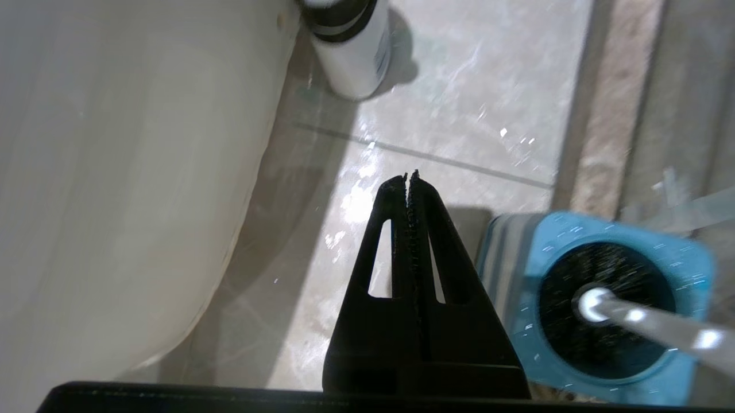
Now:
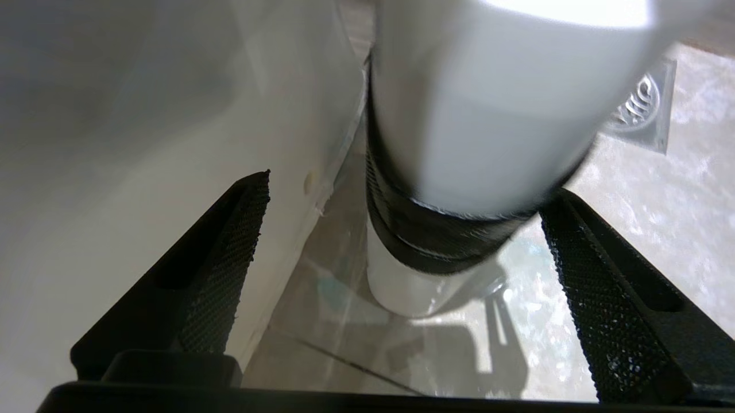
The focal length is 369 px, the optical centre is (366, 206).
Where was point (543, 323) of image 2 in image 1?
[441, 93]
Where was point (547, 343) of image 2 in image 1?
[443, 104]
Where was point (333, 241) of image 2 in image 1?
[305, 62]
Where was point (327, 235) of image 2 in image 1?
[301, 59]
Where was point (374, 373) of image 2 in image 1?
[340, 136]
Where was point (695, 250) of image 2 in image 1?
[543, 30]
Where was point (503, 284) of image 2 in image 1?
[416, 72]
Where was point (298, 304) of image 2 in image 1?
[290, 104]
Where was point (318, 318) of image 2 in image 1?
[303, 109]
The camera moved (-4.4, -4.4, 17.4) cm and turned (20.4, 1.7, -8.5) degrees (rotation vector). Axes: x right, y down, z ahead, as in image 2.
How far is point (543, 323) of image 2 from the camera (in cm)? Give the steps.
Match in image 1: (441, 93)
Lens distortion: small
With the camera's turn undone = (441, 93) rotated by (-20.4, -1.7, 8.5) degrees = (433, 238)
Shift in x = 433 - 543 = -110 px
Pixels from centre = 433 - 366 = 67 px
Depth = (focal length * move right - pixels from centre * move ahead) / shift = (369 * (-4.4) - 67 * 17.4) / (-110) = (-1623.6 - 1165.8) / (-110) = -2789.4 / (-110) = 25.4 cm
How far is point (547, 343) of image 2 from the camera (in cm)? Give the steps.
Match in image 1: (443, 104)
Lens distortion: small
With the camera's turn undone = (443, 104) rotated by (-20.4, -1.7, 8.5) degrees = (434, 249)
Shift in x = 434 - 547 = -113 px
Pixels from centre = 434 - 366 = 68 px
Depth = (focal length * move right - pixels from centre * move ahead) / shift = (369 * (-4.4) - 68 * 17.4) / (-113) = (-1623.6 - 1183.2) / (-113) = -2806.8 / (-113) = 24.8 cm
